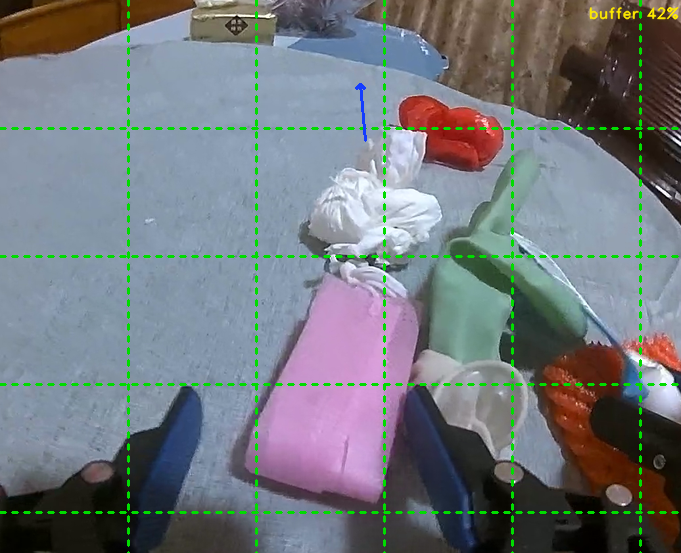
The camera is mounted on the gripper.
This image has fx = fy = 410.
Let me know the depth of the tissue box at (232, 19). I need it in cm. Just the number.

45.4

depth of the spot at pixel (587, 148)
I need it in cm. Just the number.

40.9

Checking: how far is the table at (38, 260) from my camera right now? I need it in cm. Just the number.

15.9

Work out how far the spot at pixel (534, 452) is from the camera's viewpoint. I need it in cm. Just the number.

13.4

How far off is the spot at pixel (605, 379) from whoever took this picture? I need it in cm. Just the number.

13.5

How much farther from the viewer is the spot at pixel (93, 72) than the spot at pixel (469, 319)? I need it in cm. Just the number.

23.5

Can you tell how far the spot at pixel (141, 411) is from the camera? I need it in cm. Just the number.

12.0

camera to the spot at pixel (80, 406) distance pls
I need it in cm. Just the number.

11.5

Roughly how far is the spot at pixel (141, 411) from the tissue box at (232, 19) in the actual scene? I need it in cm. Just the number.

52.2

